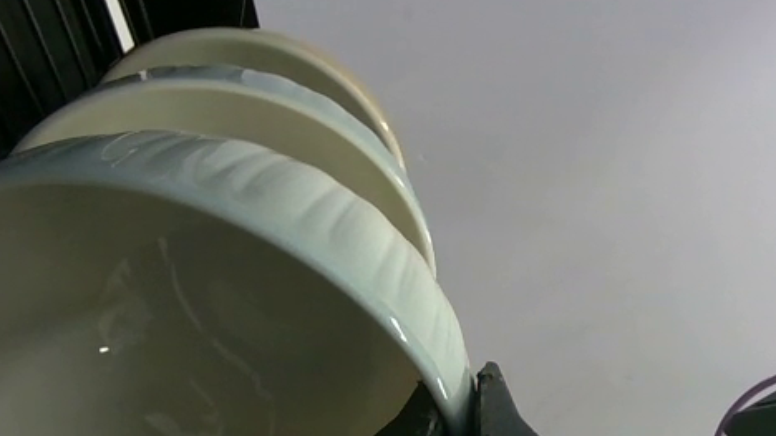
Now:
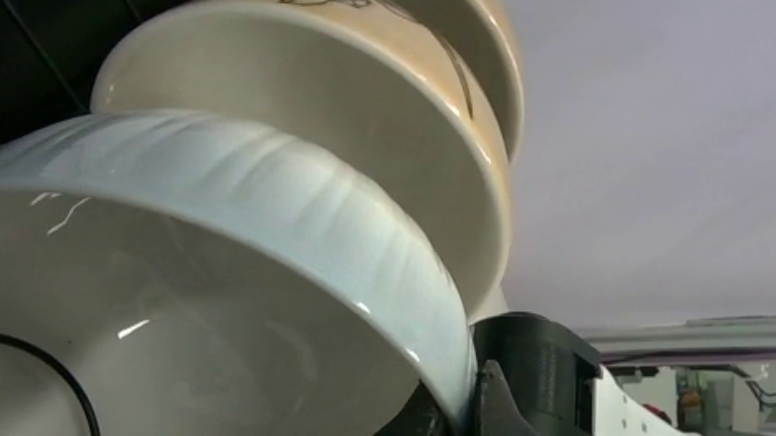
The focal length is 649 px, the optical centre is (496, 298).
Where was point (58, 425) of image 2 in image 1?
out of view
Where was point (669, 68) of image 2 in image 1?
[474, 305]
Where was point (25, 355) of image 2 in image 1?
out of view
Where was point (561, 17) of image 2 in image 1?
hidden
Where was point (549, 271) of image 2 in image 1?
out of view
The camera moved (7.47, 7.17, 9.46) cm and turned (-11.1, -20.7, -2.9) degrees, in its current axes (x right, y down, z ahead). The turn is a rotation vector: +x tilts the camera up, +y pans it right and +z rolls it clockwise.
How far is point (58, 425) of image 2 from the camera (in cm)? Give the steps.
Same point in image 1: out of view, so can't triangulate
Depth by eye ≈ 16.0 cm
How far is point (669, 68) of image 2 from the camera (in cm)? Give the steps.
Same point in image 1: (474, 305)
Lens distortion: small
With the camera's turn undone = (474, 305) rotated by (11.1, 20.7, 2.9) degrees = (722, 178)
Parallax in y = 178 − 68 = 110 px
Pixels from centre = 178 − 298 = -120 px
Depth = (focal length × move down − pixels from centre × move ahead) / parallax = (649 × 7.17 − (-120) × 9.46) / 110 = (4653.33 − (-1135.2)) / 110 = 5788.53 / 110 = 52.6 cm
